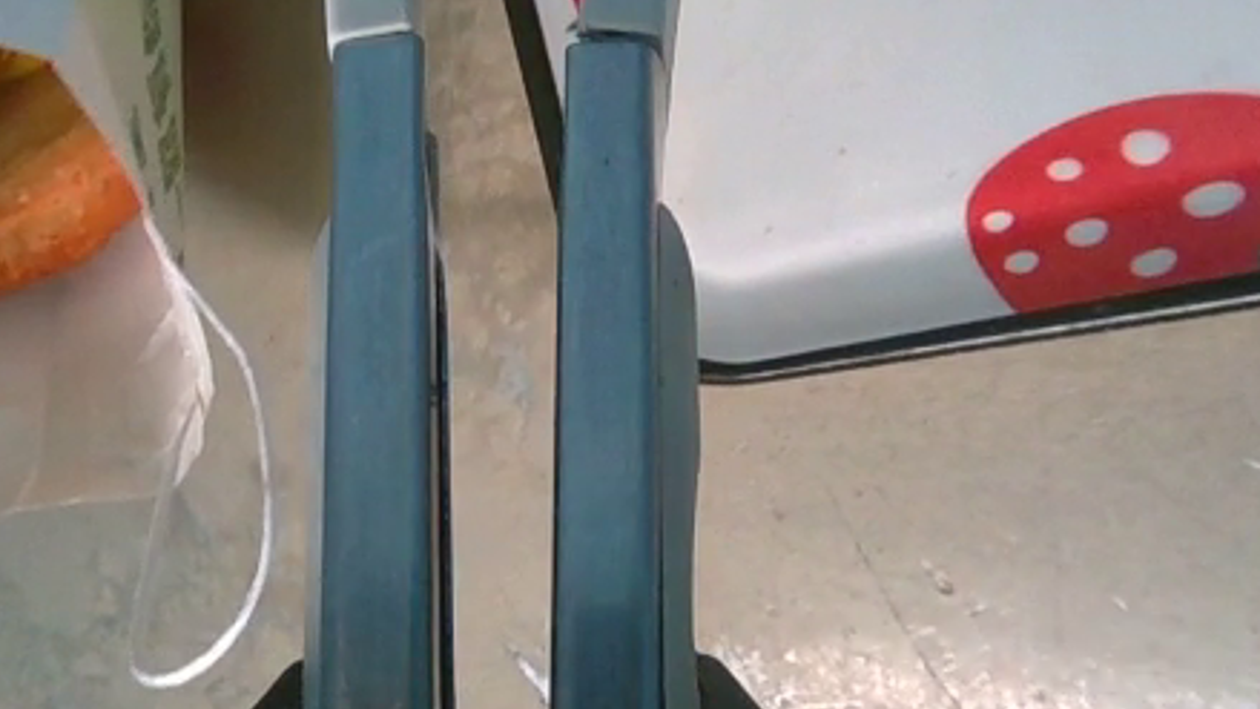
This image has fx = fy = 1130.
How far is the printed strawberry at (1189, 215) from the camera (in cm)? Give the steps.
Actual size ≈ 3.5 cm
Endpoints: (1168, 96), (1201, 280)
Apparent size = √((1201 − 1168)² + (280 − 96)²) = 187 px
Distance = focal length × actual size ÷ apparent size = 1130 × 3.5 ÷ 187 = 21.1 cm
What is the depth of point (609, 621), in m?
0.073
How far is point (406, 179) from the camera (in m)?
0.080
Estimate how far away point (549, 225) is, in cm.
32.5
